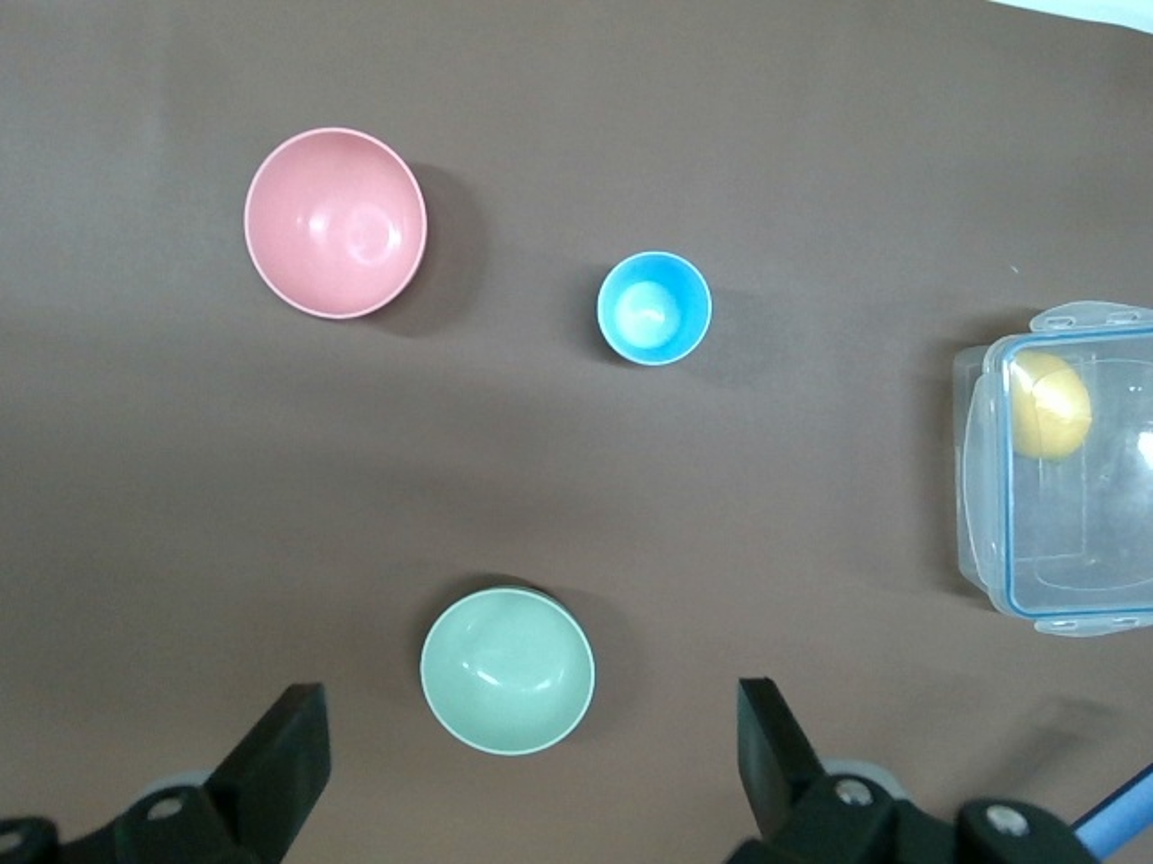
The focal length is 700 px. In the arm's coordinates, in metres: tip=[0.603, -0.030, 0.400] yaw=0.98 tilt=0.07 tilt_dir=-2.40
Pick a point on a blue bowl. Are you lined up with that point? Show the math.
Blue bowl: at (654, 305)
Spot straight below the gripper: (597, 458)
Offset right in the picture ≈ 0.047 m
Offset up in the picture ≈ 0.122 m
Picture right, in the arm's axes = (cos(yaw), sin(yaw)) = (cos(0.98), sin(0.98)) = (0.557, 0.830)
Picture up, in the arm's axes = (-sin(yaw), cos(yaw)) = (-0.830, 0.557)
Move = offset right * picture right + offset up * picture up = 0.047 * (0.557, 0.830) + 0.122 * (-0.830, 0.557) = (-0.075, 0.107) m
New position = tip + move = (0.603, -0.030) + (-0.075, 0.107) = (0.528, 0.077) m
Distance to move = sqrt((-0.075)^2 + 0.107^2) = 0.131 m
Lined up (within 0.02 m)? 0.131 >= 0.02, so no
